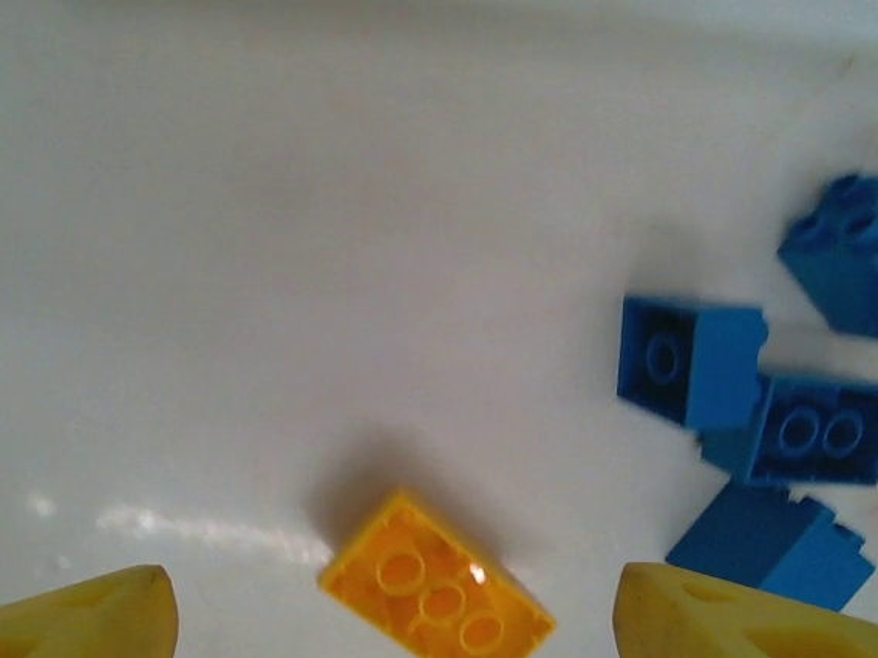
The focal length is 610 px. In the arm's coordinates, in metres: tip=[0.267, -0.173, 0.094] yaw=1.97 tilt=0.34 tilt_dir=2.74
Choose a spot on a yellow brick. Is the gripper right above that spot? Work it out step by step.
Yellow brick: pixel (436, 615)
Going straight down, the gripper lands at: (324, 440)
Error right in the image ≈ 0.026 m
Error up in the image ≈ -0.047 m
Image right, in the arm's axes = (cos(yaw), sin(yaw)) = (cos(1.97), sin(1.97)) = (-0.389, 0.921)
Image up, in the arm's axes = (-sin(yaw), cos(yaw)) = (-0.921, -0.389)
Move = error right · image right + error up · image up = 0.026 · (-0.389, 0.921) + (-0.047) · (-0.921, -0.389) = (0.033, 0.042) m
Goal = tip + move = (0.267, -0.173) + (0.033, 0.042) = (0.300, -0.131) m
Length of the move = √(0.033² + 0.042²) = 0.053 m
Lined up (within 0.02 m)? 0.053 ≥ 0.02, so no
